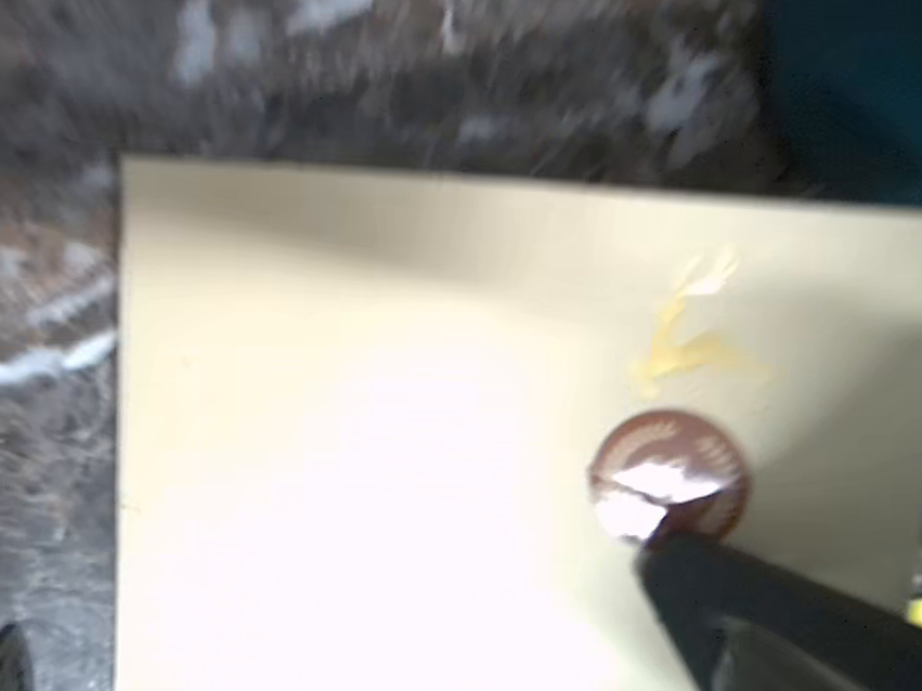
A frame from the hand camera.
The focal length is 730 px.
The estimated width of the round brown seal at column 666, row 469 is 30 mm.
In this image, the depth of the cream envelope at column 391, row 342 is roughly 153 mm.
